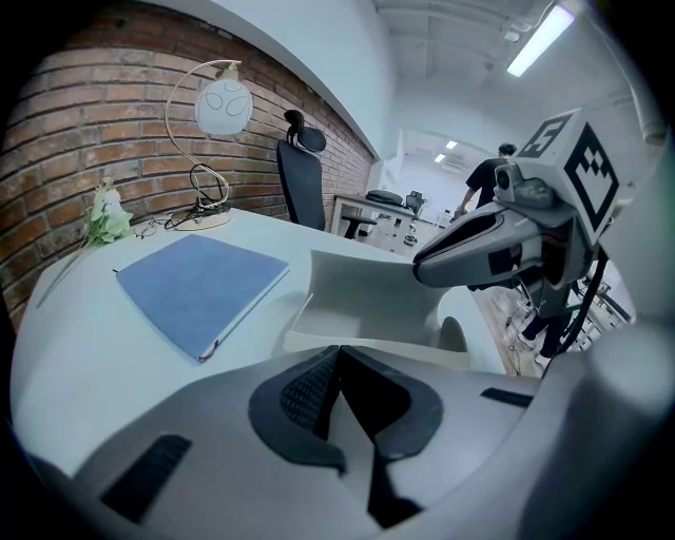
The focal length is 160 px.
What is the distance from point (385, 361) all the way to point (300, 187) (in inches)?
28.97

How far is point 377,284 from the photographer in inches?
6.00

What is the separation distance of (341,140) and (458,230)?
5.087 feet

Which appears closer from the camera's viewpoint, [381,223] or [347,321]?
[347,321]

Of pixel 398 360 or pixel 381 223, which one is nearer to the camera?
pixel 398 360

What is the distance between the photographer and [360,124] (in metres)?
1.119

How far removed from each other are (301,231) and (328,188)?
118.4 centimetres

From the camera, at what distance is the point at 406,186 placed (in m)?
4.234

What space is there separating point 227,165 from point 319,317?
0.715 meters

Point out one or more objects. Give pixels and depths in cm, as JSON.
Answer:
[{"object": "open tray", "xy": [359, 315], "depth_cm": 16.0}]

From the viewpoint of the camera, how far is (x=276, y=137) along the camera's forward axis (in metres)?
0.638

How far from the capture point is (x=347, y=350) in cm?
9.6

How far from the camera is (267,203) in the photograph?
77.4cm

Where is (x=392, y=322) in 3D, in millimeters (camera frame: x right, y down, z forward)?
(58, 55, 160)

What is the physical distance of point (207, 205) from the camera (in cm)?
30.9

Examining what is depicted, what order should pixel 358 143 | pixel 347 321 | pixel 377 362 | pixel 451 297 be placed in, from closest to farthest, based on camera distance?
pixel 377 362, pixel 347 321, pixel 451 297, pixel 358 143

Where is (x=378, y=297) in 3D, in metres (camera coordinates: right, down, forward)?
(0.040, 0.028, 0.156)

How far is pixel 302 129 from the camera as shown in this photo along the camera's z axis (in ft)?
1.759
